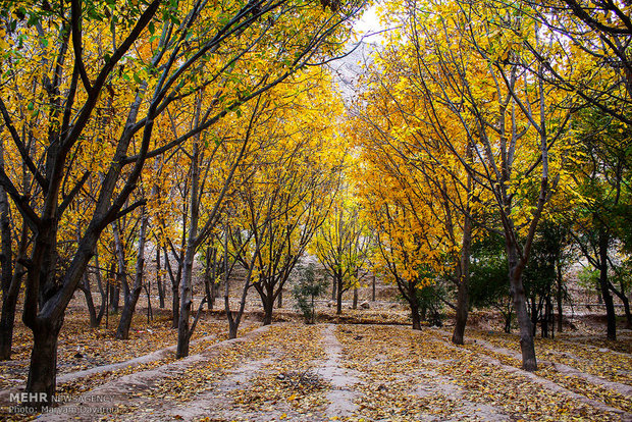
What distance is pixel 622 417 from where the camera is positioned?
4.38m

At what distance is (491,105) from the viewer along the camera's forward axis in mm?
8773

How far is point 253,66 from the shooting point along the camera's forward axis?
5.71 meters

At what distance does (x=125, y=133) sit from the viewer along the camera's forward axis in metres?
5.02

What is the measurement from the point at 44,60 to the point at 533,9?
7.64 metres

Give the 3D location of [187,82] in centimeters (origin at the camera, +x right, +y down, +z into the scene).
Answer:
(-186, -186, 543)

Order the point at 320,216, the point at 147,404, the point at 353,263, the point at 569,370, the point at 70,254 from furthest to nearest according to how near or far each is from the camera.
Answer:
the point at 353,263 → the point at 320,216 → the point at 70,254 → the point at 569,370 → the point at 147,404

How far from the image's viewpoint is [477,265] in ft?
67.2

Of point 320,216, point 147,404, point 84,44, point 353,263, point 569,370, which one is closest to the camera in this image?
point 147,404

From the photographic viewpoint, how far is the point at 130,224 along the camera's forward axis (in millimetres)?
19438

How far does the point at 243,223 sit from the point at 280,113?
18.8ft

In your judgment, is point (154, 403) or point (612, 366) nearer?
point (154, 403)

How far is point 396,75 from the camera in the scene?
11086 mm

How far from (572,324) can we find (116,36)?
29.4m

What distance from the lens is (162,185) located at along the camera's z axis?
41.5 ft

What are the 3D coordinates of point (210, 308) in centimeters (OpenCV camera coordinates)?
(-721, 665, 2567)

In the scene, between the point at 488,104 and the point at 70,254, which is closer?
the point at 488,104

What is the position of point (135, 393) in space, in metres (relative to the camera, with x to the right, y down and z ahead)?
(-2.68, 2.71, 5.57)

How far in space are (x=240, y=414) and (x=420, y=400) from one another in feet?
8.86

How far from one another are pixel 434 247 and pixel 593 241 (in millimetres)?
8994

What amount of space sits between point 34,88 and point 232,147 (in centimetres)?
534

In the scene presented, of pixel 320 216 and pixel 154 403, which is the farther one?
pixel 320 216

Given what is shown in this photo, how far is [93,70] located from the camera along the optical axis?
6383 mm
